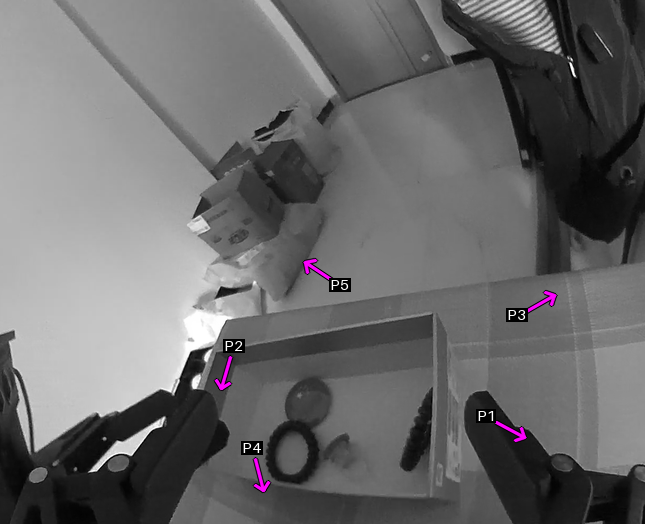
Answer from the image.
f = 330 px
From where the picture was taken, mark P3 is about 19 centimeters away.
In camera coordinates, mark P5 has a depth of 114 centimeters.
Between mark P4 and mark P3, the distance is 26 centimeters.
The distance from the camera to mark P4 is 21 centimeters.
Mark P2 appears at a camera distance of 24 centimeters.
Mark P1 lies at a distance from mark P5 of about 108 centimeters.
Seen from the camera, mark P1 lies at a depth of 7 centimeters.
